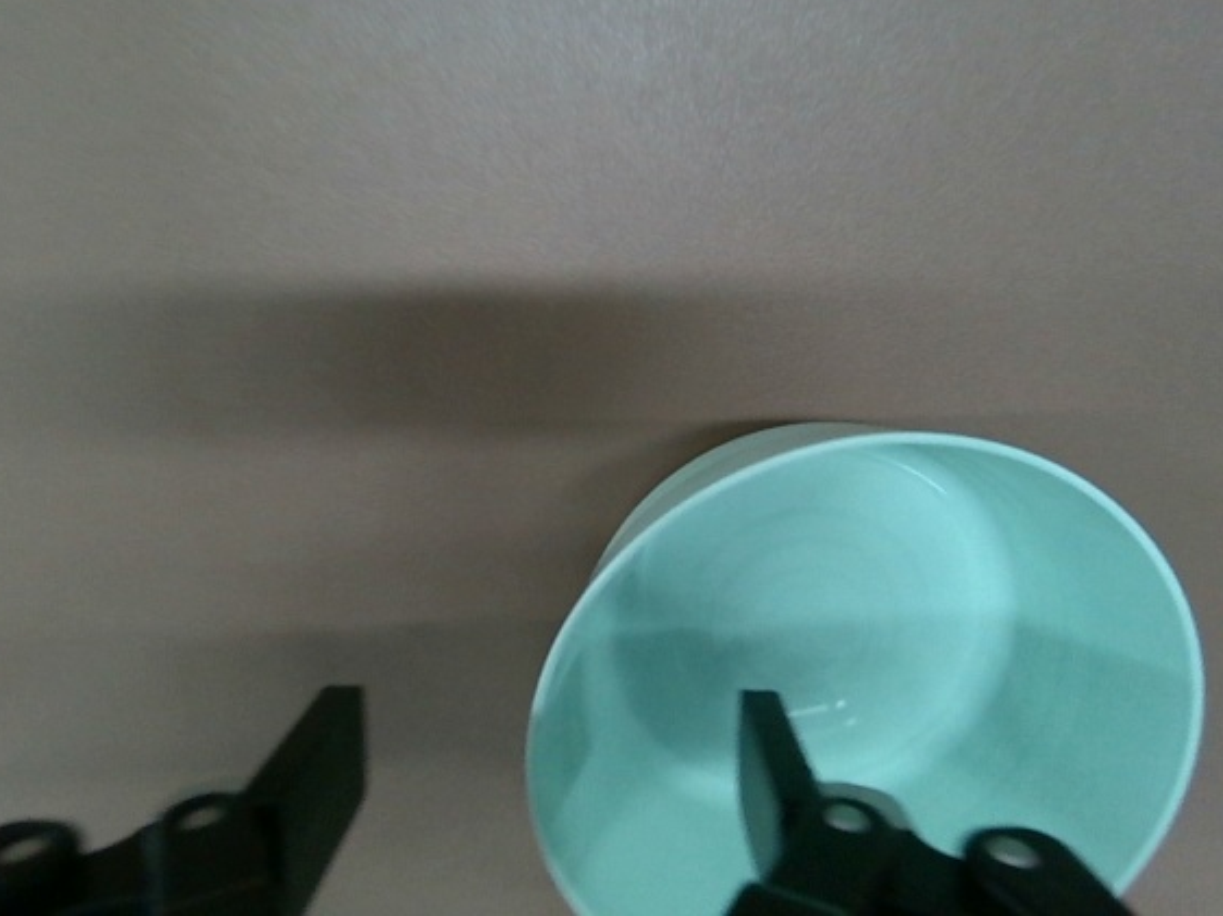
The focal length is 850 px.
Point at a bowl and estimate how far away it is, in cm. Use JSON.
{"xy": [882, 677], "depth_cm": 19.9}
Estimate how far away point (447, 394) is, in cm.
17.7
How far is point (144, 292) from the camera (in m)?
0.168
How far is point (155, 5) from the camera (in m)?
0.154
